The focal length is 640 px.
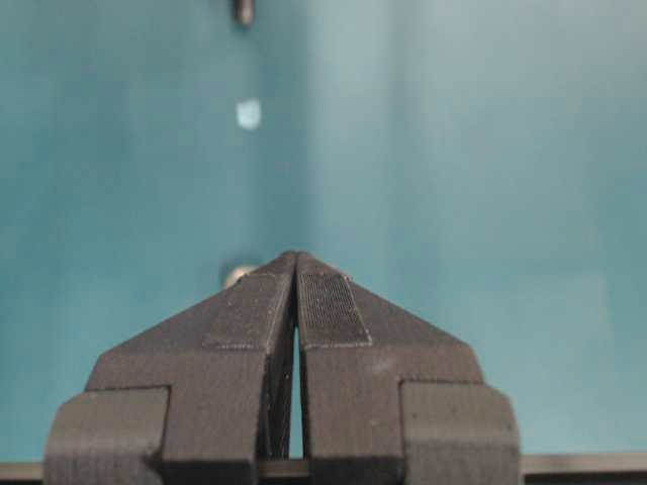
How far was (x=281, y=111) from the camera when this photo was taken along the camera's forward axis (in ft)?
1.018

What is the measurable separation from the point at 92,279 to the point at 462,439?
9.69 inches

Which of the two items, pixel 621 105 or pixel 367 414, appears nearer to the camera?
pixel 367 414

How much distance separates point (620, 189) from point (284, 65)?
6.88 inches

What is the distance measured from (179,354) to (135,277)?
209 millimetres

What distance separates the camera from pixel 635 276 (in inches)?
12.14

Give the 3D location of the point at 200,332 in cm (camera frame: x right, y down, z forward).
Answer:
(-1.8, 1.5, 10.2)

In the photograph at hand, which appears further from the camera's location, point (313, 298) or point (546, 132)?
point (546, 132)

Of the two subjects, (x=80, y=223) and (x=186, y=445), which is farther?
(x=80, y=223)

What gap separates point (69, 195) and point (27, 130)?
0.122ft

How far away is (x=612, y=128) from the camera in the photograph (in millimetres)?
319

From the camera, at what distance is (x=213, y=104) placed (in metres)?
0.309

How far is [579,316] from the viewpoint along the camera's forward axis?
30.7cm

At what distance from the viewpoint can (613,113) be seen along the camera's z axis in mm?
320

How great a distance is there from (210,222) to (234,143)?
0.039m

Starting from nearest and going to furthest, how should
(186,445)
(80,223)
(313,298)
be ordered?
1. (186,445)
2. (313,298)
3. (80,223)

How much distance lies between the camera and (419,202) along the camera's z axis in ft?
1.016

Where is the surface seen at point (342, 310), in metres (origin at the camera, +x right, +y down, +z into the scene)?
(0.005, 0.013, 0.114)

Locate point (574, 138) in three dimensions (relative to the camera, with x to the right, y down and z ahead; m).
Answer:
(0.130, -0.049, 0.317)

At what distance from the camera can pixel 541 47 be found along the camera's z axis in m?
0.324

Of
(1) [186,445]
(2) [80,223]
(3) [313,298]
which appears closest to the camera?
(1) [186,445]

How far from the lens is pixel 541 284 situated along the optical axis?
0.308 metres

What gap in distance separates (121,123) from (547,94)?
20.9 cm
